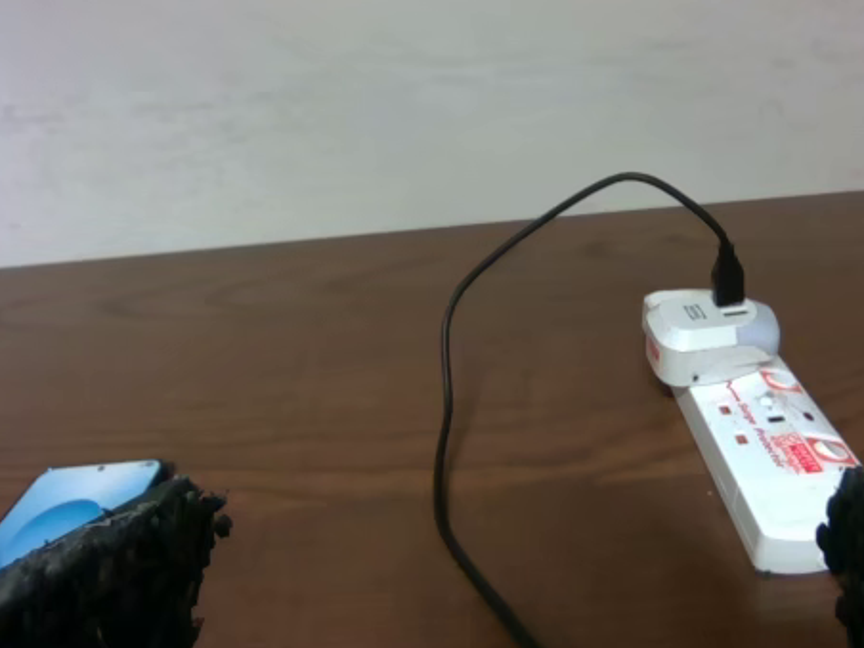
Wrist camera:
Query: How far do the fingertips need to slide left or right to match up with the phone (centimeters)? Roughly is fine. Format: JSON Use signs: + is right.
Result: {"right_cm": -23}
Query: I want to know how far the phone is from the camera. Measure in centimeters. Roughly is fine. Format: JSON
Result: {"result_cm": 33}
